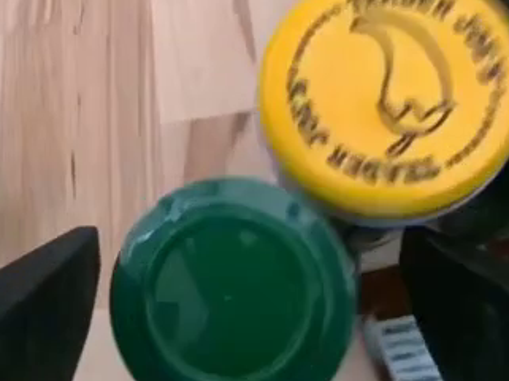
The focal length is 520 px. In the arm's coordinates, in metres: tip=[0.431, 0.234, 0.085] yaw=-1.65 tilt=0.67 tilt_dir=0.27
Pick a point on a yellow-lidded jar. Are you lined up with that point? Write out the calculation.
Yellow-lidded jar: pixel (390, 89)
Spot straight below the gripper: (257, 253)
Offset right in the image ≈ 0.028 m
Offset up in the image ≈ 0.027 m
Image right, in the arm's axes = (cos(yaw), sin(yaw)) = (cos(-1.65), sin(-1.65)) = (-0.079, -0.997)
Image up, in the arm's axes = (-sin(yaw), cos(yaw)) = (0.997, -0.079)
Move = offset right × image right + offset up × image up = 0.028 × (-0.079, -0.997) + 0.027 × (0.997, -0.079) = (0.025, -0.030) m
New position = tip + move = (0.431, 0.234) + (0.025, -0.030) = (0.456, 0.204) m
Length of the move = √(0.025² + (-0.030)²) = 0.039 m
Lined up (within 0.02 m)? 0.039 ≥ 0.02, so no
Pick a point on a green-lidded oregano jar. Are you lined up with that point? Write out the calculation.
Green-lidded oregano jar: pixel (233, 304)
Spot straight below the gripper: (257, 253)
Offset right in the image ≈ -0.001 m
Offset up in the image ≈ -0.010 m
Image right, in the arm's axes = (cos(yaw), sin(yaw)) = (cos(-1.65), sin(-1.65)) = (-0.079, -0.997)
Image up, in the arm's axes = (-sin(yaw), cos(yaw)) = (0.997, -0.079)
Move = offset right × image right + offset up × image up = -0.001 × (-0.079, -0.997) + (-0.010) × (0.997, -0.079) = (-0.010, 0.002) m
New position = tip + move = (0.431, 0.234) + (-0.010, 0.002) = (0.421, 0.236) m
Length of the move = √((-0.010)² + 0.002²) = 0.010 m
Lined up (within 0.02 m)? 0.010 < 0.02, so yes
